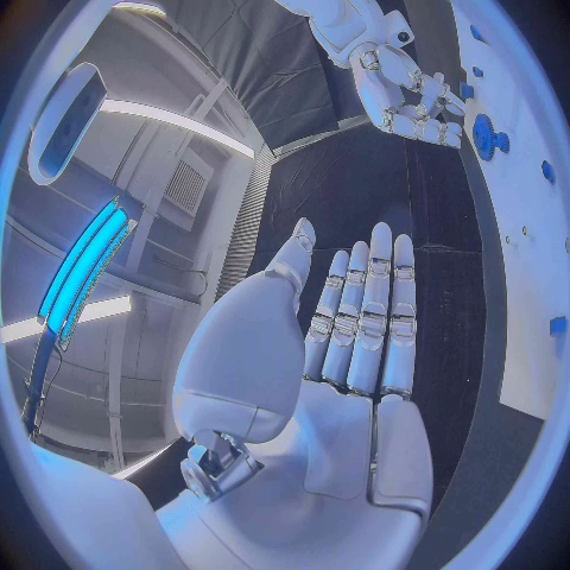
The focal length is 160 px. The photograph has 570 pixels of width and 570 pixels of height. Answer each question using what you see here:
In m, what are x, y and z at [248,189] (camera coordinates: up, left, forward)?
(0.874, 0.422, 1.637)

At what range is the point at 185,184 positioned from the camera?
71.26 inches

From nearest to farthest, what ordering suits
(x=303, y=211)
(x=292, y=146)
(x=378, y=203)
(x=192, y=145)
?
(x=378, y=203)
(x=303, y=211)
(x=292, y=146)
(x=192, y=145)

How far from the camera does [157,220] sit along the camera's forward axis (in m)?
1.640

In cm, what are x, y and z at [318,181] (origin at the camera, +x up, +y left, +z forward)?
(58.8, -22.2, 100.6)

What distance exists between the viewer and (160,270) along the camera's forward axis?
1770 millimetres

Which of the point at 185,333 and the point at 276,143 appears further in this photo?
the point at 185,333

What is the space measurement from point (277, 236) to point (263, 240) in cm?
16.2

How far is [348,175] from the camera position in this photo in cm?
86.3

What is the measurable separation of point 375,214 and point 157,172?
2349mm

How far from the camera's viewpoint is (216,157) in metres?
2.038

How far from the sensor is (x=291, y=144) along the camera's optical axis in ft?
4.287

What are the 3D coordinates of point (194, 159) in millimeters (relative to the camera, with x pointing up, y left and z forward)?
(1472, 1331, 1813)

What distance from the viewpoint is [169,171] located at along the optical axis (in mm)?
1538

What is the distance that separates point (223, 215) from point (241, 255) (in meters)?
0.777

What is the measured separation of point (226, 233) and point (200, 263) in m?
0.598

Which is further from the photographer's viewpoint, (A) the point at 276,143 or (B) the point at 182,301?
(B) the point at 182,301

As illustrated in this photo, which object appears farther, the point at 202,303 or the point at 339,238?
the point at 202,303

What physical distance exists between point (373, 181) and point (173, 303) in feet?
7.832

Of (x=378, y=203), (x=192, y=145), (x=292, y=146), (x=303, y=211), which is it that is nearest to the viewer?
(x=378, y=203)

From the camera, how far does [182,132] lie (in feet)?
4.791

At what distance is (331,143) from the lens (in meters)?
0.998

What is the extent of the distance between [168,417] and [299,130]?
3153 mm
